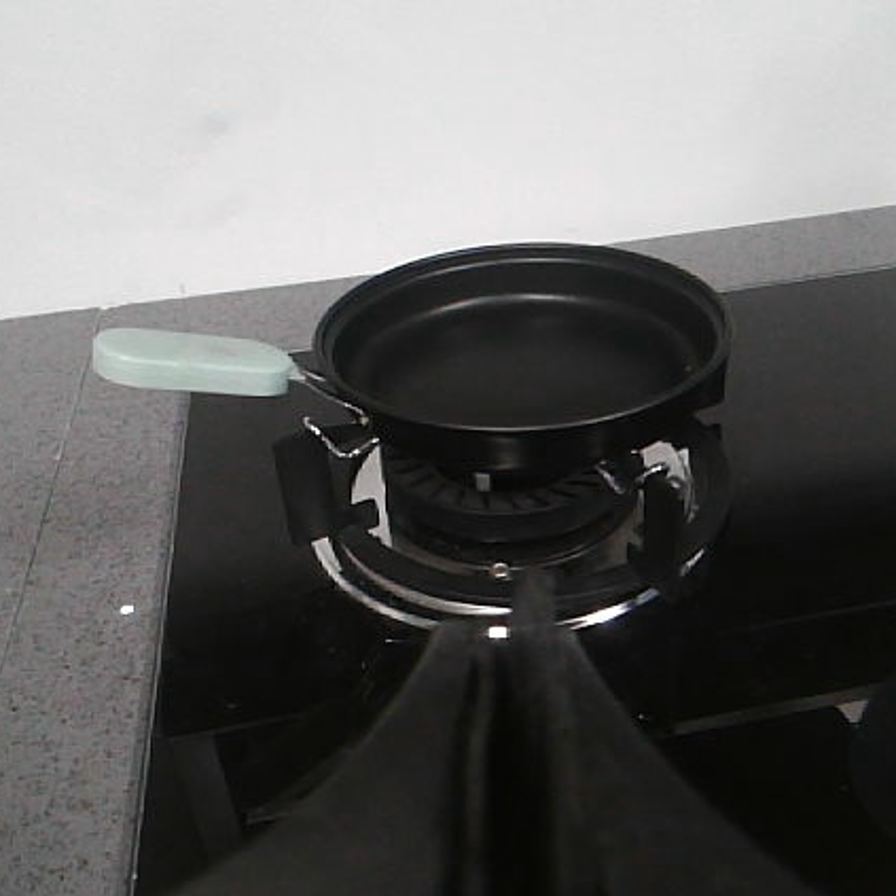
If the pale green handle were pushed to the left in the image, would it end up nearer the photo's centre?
no
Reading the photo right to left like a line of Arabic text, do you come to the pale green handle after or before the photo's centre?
after
